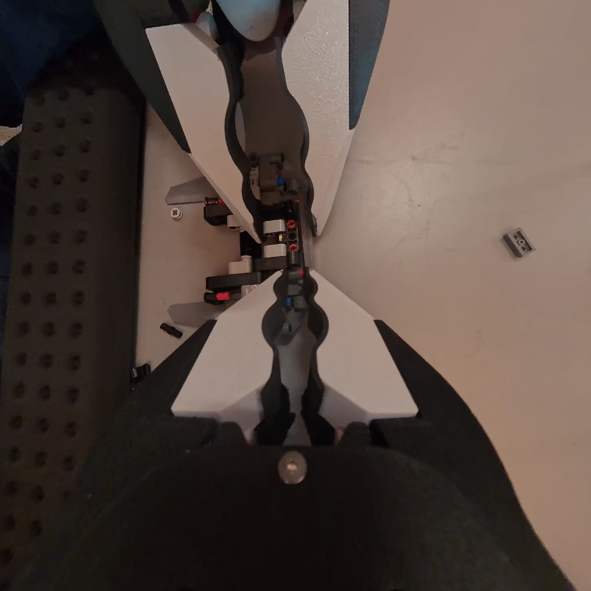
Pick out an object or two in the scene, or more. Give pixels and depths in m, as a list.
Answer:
- dark studded mat (64, 255): 0.174 m
- loose small grey brick (518, 243): 0.146 m
- model (292, 236): 0.157 m

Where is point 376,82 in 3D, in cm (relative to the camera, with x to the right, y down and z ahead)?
(5.6, -14.6, 17.1)

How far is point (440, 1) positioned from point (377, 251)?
6.87 inches

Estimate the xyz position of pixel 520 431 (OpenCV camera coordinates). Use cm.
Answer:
(12.9, 7.8, 14.2)

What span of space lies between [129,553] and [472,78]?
0.851 feet

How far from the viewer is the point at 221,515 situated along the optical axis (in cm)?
4.3

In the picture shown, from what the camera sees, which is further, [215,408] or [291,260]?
[291,260]

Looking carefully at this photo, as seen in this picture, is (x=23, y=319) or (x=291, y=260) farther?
(x=23, y=319)

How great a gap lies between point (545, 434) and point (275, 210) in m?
0.20

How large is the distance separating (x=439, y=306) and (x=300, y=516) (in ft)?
0.48

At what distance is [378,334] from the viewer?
88 mm

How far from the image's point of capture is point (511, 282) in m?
0.15

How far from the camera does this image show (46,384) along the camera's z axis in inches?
6.66

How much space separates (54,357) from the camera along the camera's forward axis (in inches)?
6.68

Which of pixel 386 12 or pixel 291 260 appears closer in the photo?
pixel 386 12

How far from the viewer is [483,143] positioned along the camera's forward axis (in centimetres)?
15.7

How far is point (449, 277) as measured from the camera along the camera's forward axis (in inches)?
6.08

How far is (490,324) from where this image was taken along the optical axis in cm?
14.9
